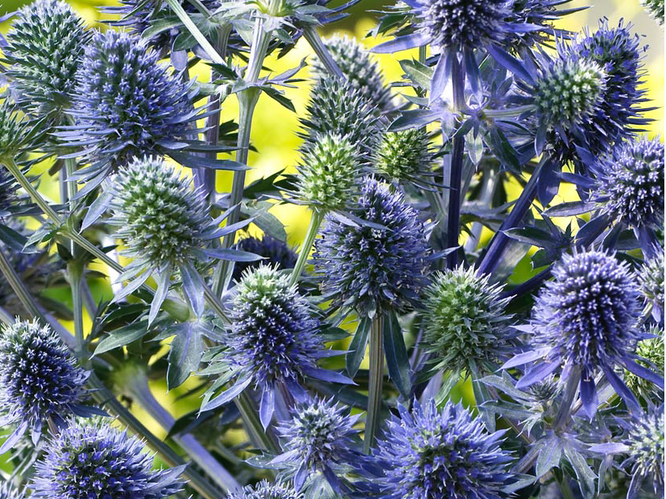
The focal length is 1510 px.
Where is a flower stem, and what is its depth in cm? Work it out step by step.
Pixel: (374, 380)
Endpoints: (367, 453), (379, 314)
Apparent size = sqrt((379 - 367)^2 + (453 - 314)^2) = 140 px
True size ≈ 2.6 cm
Distance from the camera = focal length * true size / apparent size = 1510 * 2.6 / 140 = 28.0 cm
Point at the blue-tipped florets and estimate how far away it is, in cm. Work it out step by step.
Pixel: (374, 254)
Endpoints: (358, 311), (390, 187)
Apparent size = sqrt((390 - 358)^2 + (311 - 187)^2) = 128 px
True size ≈ 2.3 cm
Distance from the camera = focal length * true size / apparent size = 1510 * 2.3 / 128 = 27.1 cm
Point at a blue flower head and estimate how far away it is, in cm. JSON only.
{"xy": [444, 492], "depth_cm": 25.6}
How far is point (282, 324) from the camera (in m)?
0.262
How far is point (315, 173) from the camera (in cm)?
27.0
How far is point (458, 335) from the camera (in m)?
0.273
